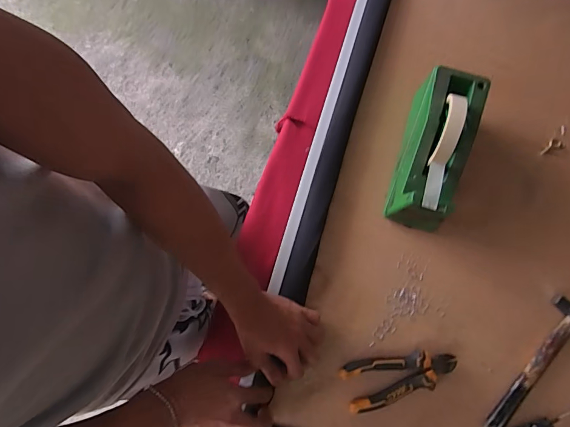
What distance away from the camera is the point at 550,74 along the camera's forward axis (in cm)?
59.7

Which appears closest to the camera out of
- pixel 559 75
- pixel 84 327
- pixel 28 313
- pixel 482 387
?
pixel 28 313

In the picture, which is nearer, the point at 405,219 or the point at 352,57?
the point at 405,219

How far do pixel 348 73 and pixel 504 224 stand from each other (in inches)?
13.50

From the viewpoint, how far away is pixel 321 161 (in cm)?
58.1

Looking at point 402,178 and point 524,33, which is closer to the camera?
point 402,178

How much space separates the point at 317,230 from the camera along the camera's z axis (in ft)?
1.80

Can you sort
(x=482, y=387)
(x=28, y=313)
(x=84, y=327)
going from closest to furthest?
1. (x=28, y=313)
2. (x=84, y=327)
3. (x=482, y=387)

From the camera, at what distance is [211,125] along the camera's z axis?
57.22 inches

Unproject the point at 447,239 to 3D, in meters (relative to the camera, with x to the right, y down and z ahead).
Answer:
(0.236, 0.038, 0.537)

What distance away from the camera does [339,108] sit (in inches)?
24.00

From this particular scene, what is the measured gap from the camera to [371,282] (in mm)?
523

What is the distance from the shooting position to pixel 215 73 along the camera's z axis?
1490 millimetres

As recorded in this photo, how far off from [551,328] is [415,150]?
30.6 centimetres

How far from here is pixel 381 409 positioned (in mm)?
487

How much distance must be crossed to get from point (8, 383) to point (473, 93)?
0.56 metres

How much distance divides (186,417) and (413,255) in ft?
1.17

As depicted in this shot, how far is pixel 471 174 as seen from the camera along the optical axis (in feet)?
1.84

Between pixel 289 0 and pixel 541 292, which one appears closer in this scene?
pixel 541 292

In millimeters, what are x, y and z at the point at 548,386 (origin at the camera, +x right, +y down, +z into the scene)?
(348, 228, 486)

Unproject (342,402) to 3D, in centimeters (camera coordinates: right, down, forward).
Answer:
(7.5, 24.8, 48.5)

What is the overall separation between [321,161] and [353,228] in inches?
4.69

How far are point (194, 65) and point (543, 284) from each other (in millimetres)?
1405
